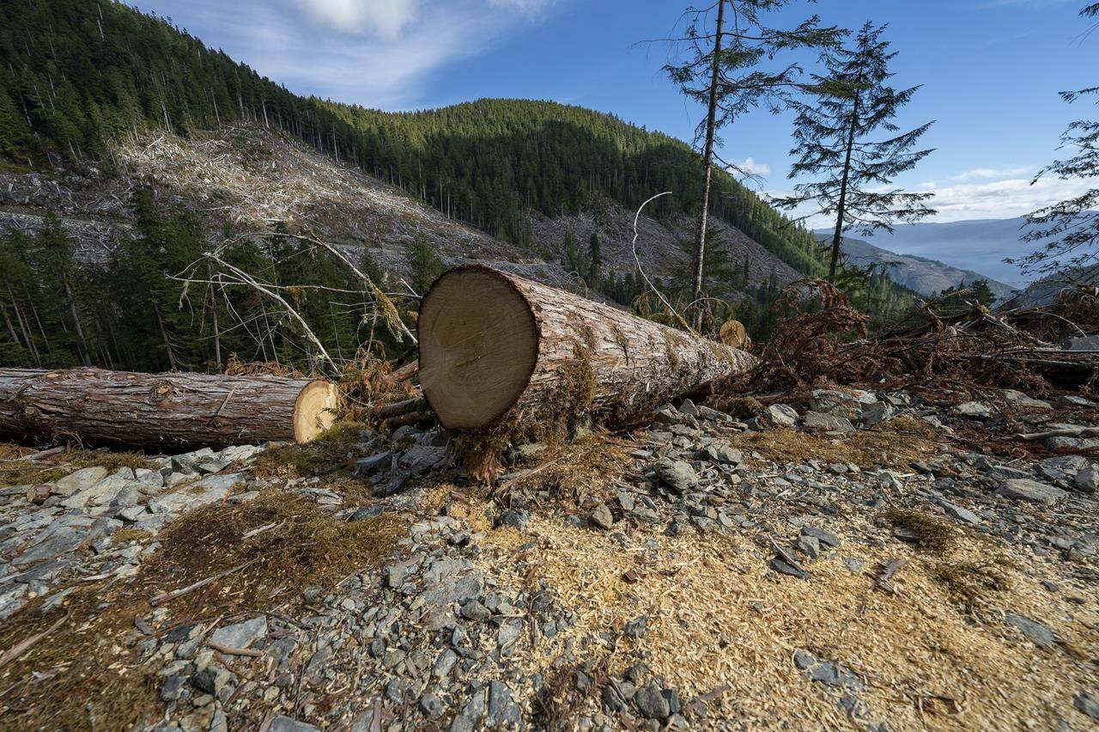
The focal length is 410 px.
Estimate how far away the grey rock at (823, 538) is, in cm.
275.8
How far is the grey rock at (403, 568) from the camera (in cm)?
243.9
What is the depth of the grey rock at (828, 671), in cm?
184.7
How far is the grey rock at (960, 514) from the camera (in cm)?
294.7
